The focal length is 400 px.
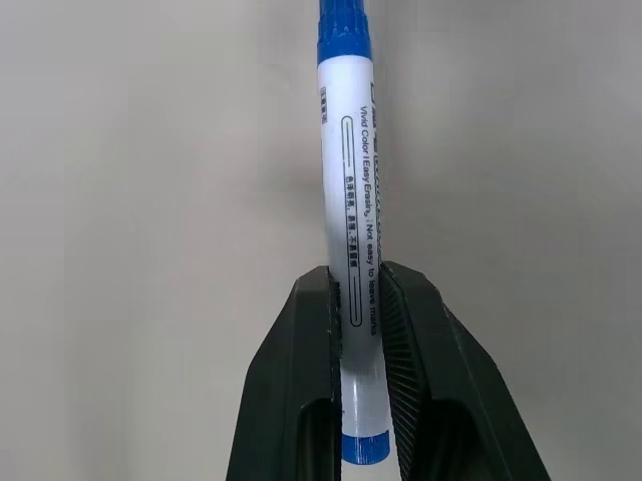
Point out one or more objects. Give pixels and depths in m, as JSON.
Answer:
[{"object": "white blue-capped marker", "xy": [349, 180], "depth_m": 0.087}]

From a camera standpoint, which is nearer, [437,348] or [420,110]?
[437,348]

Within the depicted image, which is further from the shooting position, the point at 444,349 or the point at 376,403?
the point at 376,403

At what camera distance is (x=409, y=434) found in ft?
0.22

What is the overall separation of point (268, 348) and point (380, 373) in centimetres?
3.5

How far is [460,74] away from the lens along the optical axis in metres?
0.12

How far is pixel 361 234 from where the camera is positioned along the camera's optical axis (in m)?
0.09

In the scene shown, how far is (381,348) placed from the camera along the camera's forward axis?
90 mm

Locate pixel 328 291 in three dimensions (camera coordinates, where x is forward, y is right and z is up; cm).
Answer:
(7.7, 0.1, -0.9)

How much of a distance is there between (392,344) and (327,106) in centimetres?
5.3

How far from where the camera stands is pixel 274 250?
131 millimetres

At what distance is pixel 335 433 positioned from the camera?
6.1cm

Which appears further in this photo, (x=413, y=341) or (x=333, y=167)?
(x=333, y=167)

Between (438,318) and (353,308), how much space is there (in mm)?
24

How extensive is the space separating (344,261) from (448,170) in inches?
1.97

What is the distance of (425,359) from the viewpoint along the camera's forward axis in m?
0.06

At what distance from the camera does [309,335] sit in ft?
0.22

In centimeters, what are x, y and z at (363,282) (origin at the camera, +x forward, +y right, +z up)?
(8.8, 0.9, -0.9)
